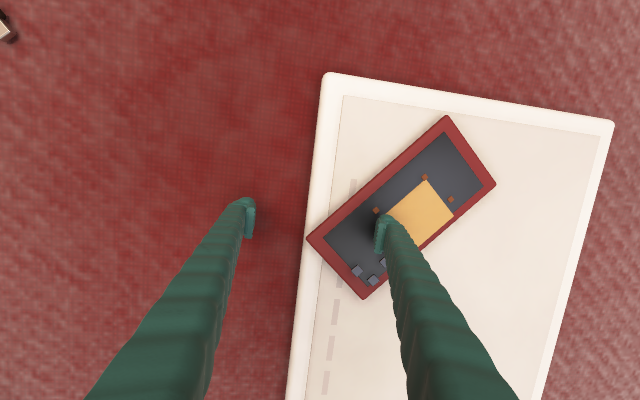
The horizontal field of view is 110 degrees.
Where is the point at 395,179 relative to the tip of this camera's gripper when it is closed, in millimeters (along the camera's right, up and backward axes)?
(109, 59, -5)

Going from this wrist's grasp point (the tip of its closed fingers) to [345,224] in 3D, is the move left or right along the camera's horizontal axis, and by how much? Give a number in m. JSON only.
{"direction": "right", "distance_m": 0.041}

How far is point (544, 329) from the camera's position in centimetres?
37.7

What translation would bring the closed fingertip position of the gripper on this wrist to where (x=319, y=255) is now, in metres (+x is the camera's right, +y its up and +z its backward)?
(0.005, -0.049, -0.026)

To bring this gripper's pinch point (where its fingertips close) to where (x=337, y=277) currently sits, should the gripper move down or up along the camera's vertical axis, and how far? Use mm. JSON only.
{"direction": "down", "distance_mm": 83}

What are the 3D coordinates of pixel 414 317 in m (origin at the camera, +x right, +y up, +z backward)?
(0.041, -0.051, -0.098)

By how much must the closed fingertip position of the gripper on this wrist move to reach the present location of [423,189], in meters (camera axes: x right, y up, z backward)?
(0.149, 0.046, -0.009)

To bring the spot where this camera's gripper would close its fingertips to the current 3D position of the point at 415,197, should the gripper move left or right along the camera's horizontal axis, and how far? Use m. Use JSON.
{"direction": "right", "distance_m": 0.138}

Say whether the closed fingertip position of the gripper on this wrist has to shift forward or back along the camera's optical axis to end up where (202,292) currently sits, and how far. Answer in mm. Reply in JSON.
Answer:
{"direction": "back", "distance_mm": 211}

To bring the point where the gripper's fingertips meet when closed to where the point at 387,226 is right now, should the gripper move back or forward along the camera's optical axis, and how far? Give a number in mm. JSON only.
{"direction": "back", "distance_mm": 28}

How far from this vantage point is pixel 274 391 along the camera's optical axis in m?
0.37

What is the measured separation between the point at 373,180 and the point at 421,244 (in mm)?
119

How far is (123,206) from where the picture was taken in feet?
1.03

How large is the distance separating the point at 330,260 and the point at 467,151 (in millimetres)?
244

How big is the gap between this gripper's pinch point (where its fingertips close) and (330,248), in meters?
0.04

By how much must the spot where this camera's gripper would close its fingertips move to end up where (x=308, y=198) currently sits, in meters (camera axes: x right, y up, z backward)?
(-0.011, 0.034, -0.022)

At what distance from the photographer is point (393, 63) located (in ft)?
1.06

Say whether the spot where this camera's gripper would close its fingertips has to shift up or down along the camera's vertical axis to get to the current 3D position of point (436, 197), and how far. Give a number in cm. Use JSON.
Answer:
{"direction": "up", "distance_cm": 3.5}

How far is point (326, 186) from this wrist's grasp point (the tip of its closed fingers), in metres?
0.05

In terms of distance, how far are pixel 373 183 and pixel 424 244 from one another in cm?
11.9
